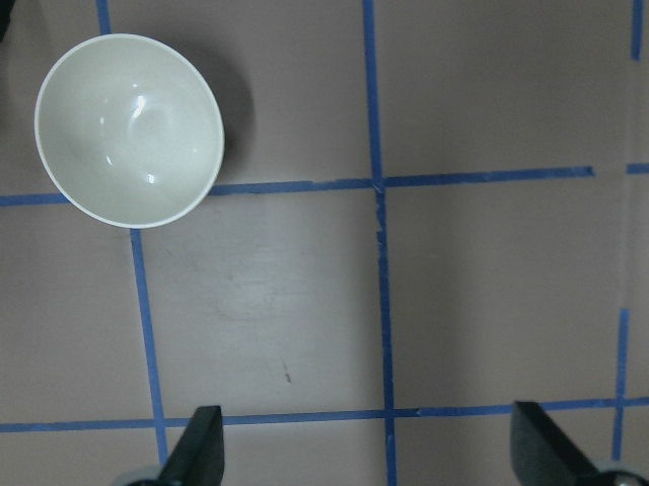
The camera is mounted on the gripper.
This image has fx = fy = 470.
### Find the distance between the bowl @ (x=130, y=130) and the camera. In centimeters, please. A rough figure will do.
It's 44 centimeters away.

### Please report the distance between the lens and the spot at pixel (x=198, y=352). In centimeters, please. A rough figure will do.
Looks like 48 centimeters.

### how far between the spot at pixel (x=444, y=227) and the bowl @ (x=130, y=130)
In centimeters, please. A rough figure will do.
Looks like 31 centimeters.

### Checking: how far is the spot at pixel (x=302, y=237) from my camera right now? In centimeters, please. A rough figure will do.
Estimated at 46 centimeters.

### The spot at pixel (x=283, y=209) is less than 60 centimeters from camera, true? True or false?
True

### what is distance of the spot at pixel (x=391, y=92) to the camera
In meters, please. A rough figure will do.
0.43 meters.

